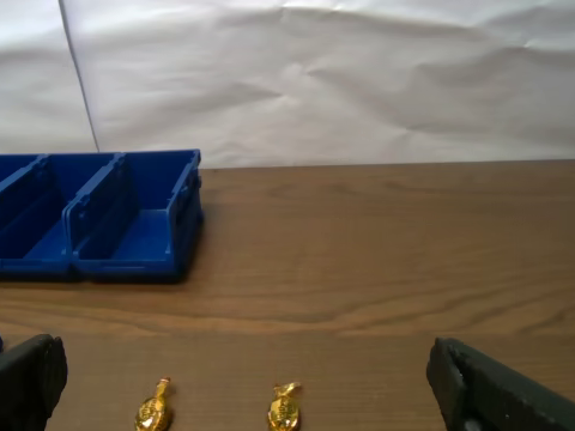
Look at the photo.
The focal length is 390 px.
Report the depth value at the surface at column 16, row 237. Approximately 39.2 cm.
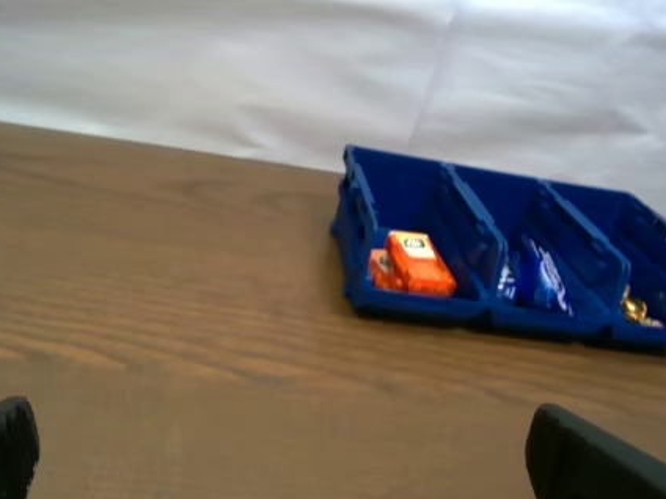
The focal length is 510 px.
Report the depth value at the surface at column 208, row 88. Approximately 54.7 cm.
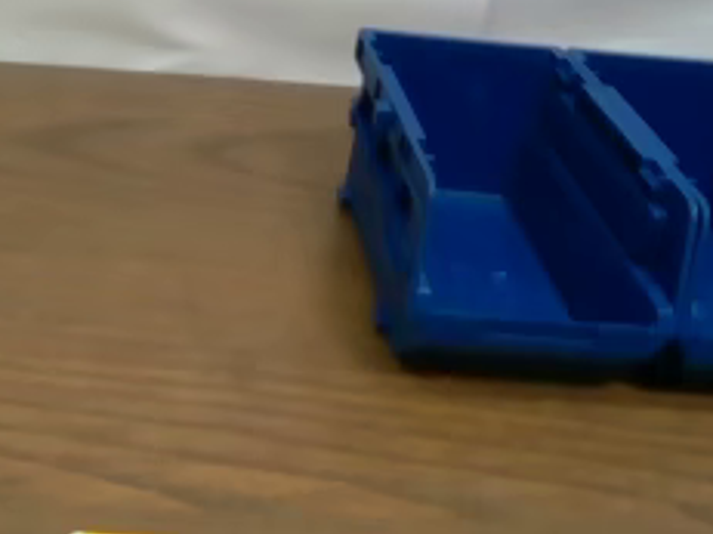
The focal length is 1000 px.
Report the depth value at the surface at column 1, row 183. Approximately 46.1 cm.
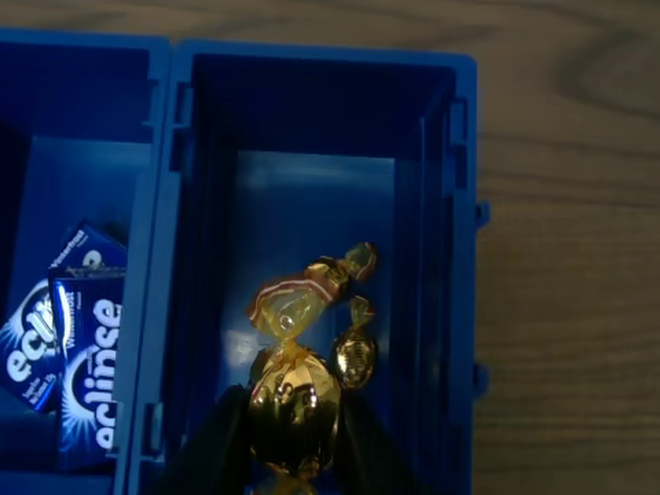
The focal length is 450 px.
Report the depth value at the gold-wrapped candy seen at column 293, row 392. Approximately 8.5 cm.
